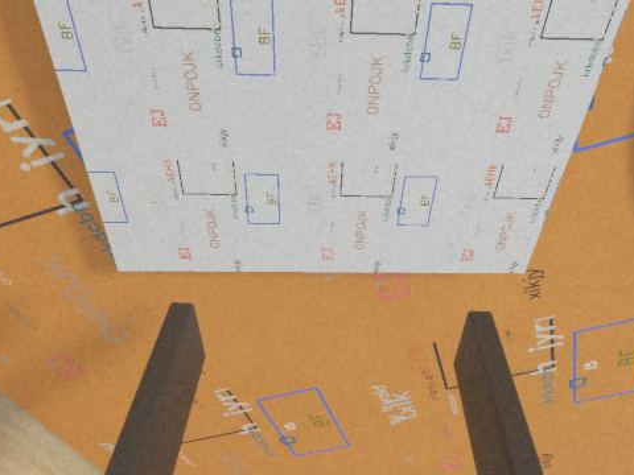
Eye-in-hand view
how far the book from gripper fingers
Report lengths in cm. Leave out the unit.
8.1
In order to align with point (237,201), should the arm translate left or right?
left
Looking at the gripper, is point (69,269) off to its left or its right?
left
